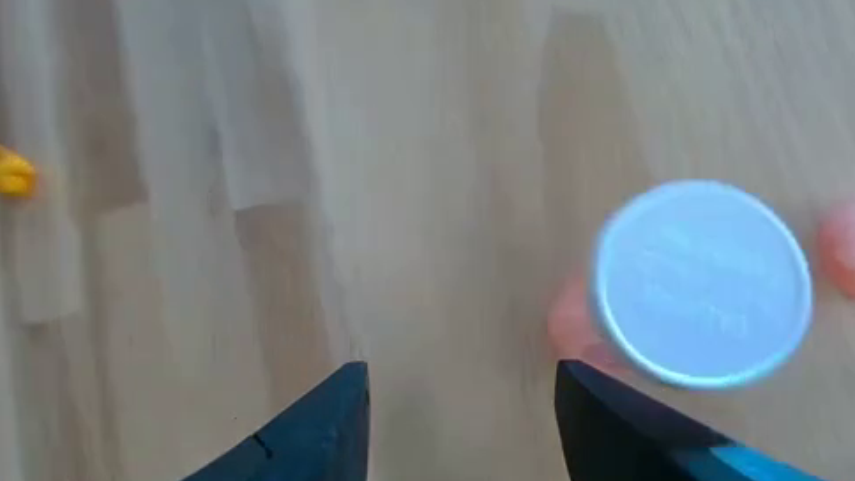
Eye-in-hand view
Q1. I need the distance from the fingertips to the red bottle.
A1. 0.049 meters in a straight line.

